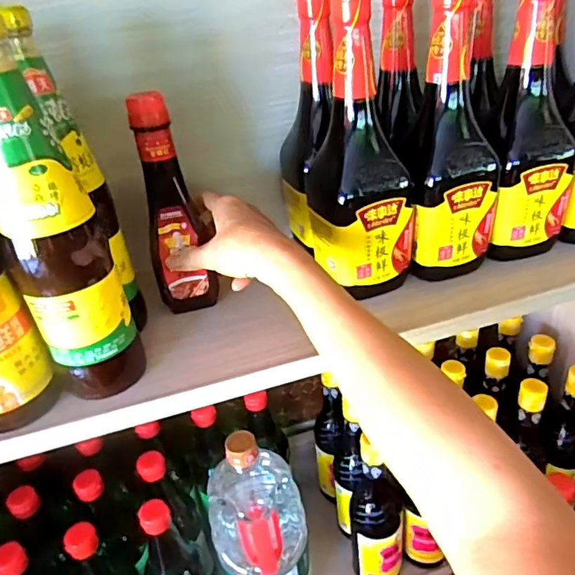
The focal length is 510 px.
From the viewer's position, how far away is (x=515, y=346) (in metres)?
0.748

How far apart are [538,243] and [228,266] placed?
33.0cm

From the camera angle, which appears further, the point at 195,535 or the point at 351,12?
the point at 195,535

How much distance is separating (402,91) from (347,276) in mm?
209

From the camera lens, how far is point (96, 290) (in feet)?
1.199

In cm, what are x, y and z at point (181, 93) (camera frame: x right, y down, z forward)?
(-10.7, -19.5, 51.9)

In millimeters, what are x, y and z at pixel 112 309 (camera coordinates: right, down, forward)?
(-131, 17, 382)

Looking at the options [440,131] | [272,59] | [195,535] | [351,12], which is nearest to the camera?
[351,12]

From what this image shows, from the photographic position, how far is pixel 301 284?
14.24 inches

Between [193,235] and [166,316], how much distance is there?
0.326ft

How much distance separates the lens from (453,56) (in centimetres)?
43.5

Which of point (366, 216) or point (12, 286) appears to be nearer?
point (12, 286)

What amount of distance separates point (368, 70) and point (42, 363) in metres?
0.347

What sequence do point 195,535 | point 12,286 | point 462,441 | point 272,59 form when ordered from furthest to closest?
point 195,535, point 272,59, point 12,286, point 462,441

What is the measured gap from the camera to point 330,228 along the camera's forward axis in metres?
0.458

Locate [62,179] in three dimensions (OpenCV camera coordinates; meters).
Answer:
(-0.146, -0.070, 0.336)

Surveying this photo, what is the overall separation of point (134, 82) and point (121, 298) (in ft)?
0.769

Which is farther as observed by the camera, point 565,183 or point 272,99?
point 272,99

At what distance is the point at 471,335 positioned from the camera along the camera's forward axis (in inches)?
28.51

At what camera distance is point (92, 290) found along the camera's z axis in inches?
14.27

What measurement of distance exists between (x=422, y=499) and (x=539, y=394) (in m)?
0.372

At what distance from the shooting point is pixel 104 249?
378mm

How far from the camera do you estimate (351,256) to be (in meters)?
0.464
